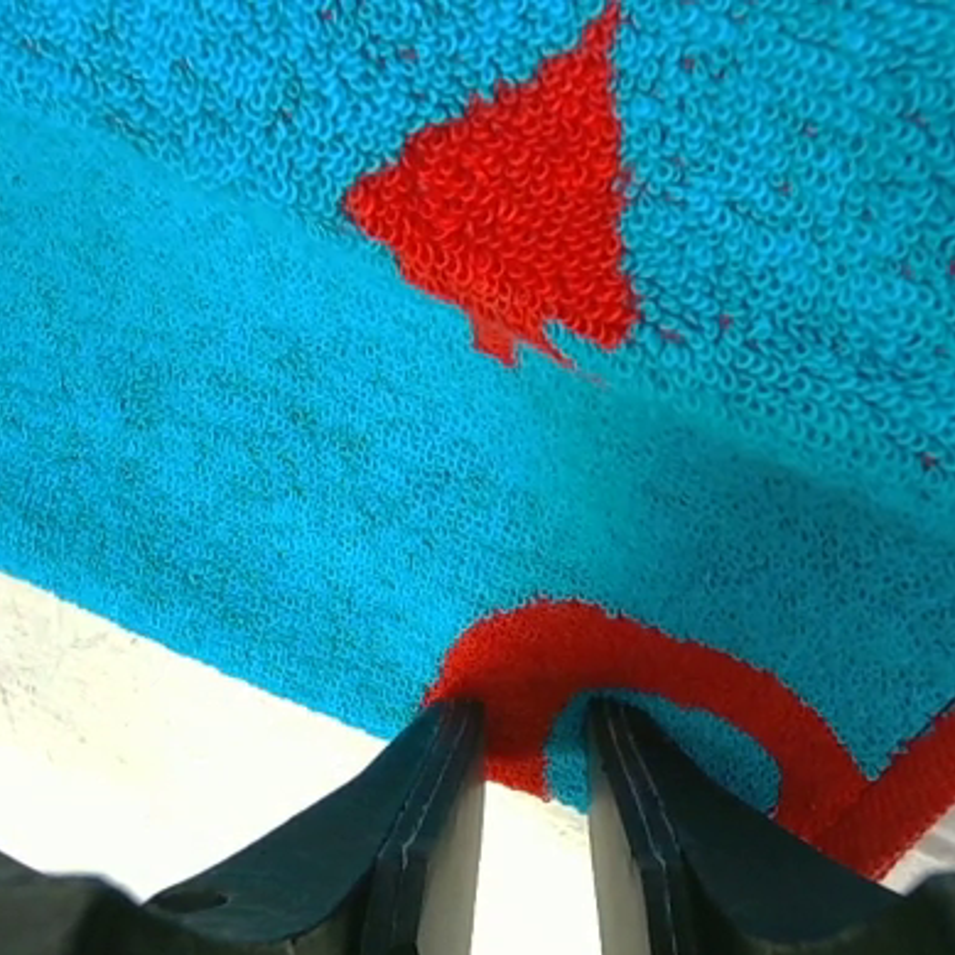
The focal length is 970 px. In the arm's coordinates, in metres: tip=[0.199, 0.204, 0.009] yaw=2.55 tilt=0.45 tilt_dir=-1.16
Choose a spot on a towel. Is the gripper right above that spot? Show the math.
Towel: at (818, 379)
Going straight down, the gripper lands at: (518, 707)
Offset right in the picture ≈ 0.034 m
Offset up in the picture ≈ 0.062 m
Picture right, in the arm's axes = (cos(yaw), sin(yaw)) = (cos(2.55), sin(2.55)) = (-0.830, 0.558)
Picture up, in the arm's axes = (-sin(yaw), cos(yaw)) = (-0.558, -0.830)
Move = offset right · picture right + offset up · picture up = 0.034 · (-0.830, 0.558) + 0.062 · (-0.558, -0.830) = (-0.063, -0.032) m
Target = tip + move = (0.199, 0.204) + (-0.063, -0.032) = (0.136, 0.172) m
Distance to move = √((-0.063)² + (-0.032)²) = 0.071 m
Lined up (within 0.02 m)? 0.071 ≥ 0.02, so no
